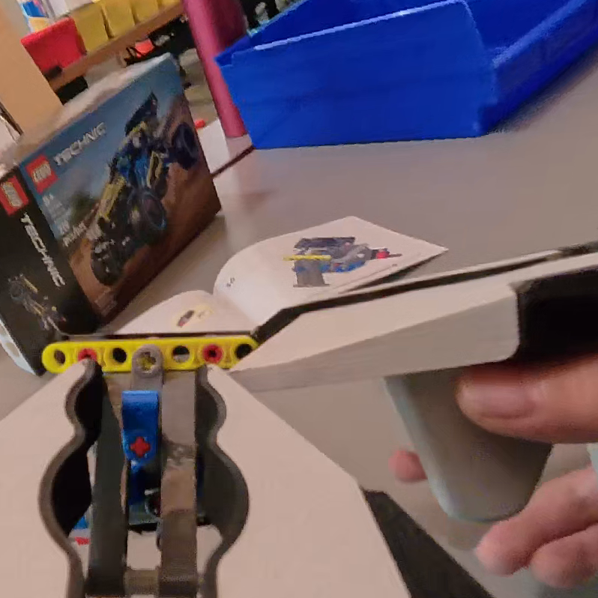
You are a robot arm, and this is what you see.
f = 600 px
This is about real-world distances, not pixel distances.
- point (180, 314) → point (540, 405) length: 0.320 m.
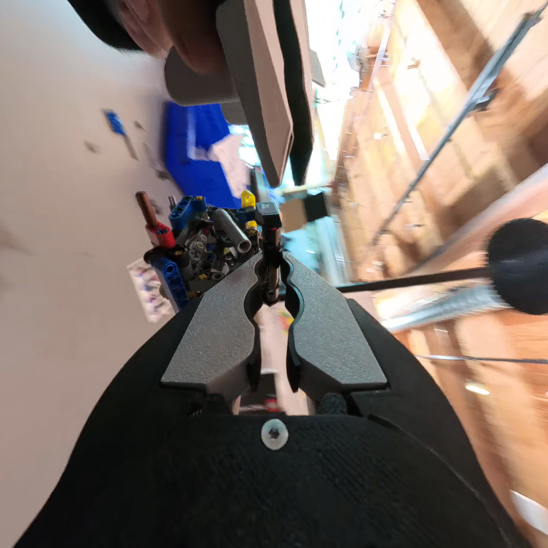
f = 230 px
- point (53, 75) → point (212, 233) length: 0.236 m.
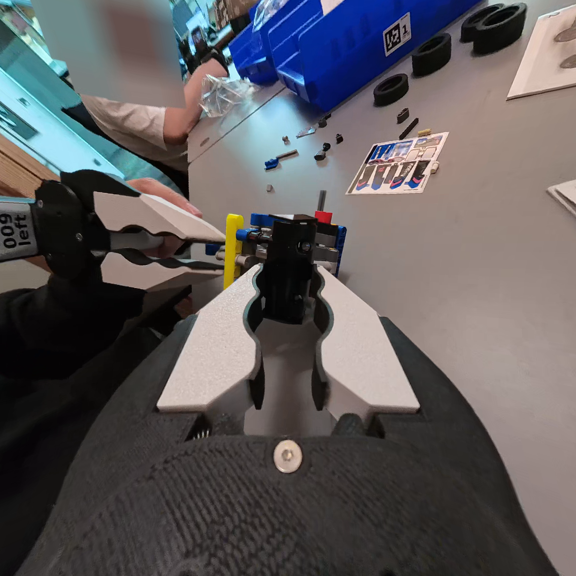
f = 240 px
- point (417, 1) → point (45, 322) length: 0.625 m.
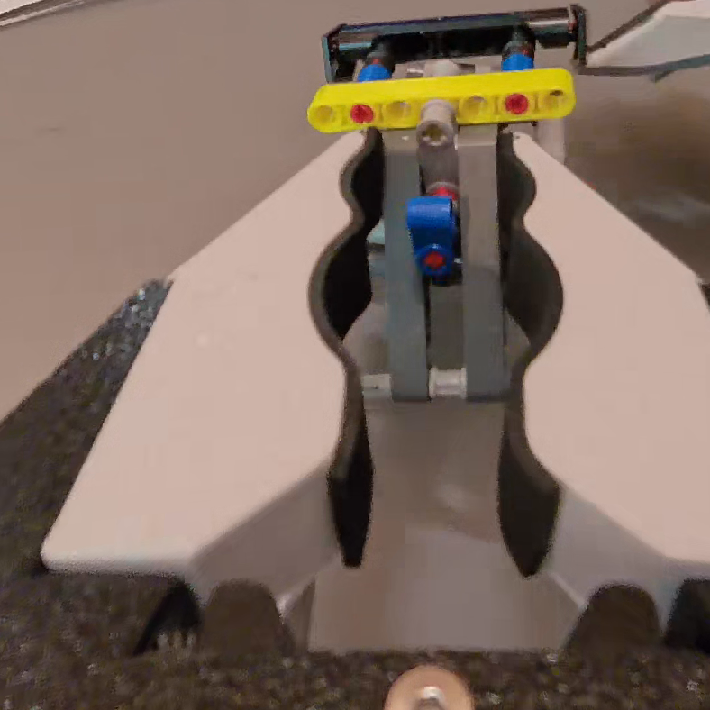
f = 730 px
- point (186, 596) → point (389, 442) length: 0.153 m.
